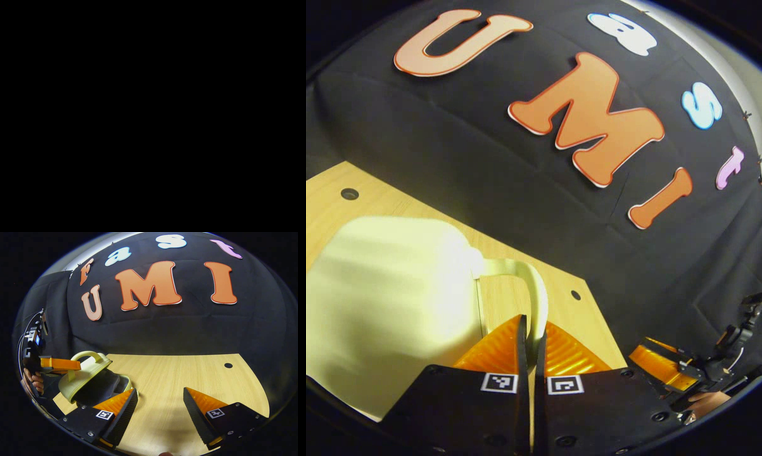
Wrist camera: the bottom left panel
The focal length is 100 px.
1. Compute the depth of the light wooden table @ (194, 378) in camera coordinates. A rough figure will do. Answer in a sentence.
Relative to the camera, the light wooden table @ (194, 378) sits at a depth of 42 cm.
2. Compute the depth of the surface at (118, 412) in camera coordinates. A rough figure will do. Answer in a sentence.
Relative to the camera, the surface at (118, 412) sits at a depth of 8 cm.
3. Compute the depth of the surface at (107, 320) in camera coordinates. A rough figure will do. Answer in a sentence.
Relative to the camera, the surface at (107, 320) sits at a depth of 67 cm.
4. Compute the depth of the surface at (154, 375) in camera coordinates. A rough figure will do. Answer in a sentence.
Relative to the camera, the surface at (154, 375) sits at a depth of 51 cm.
5. Compute the depth of the surface at (112, 417) in camera coordinates. A rough figure will do. Answer in a sentence.
Relative to the camera, the surface at (112, 417) sits at a depth of 6 cm.
6. Compute the depth of the surface at (181, 354) in camera coordinates. A rough figure will do. Answer in a sentence.
Relative to the camera, the surface at (181, 354) sits at a depth of 65 cm.
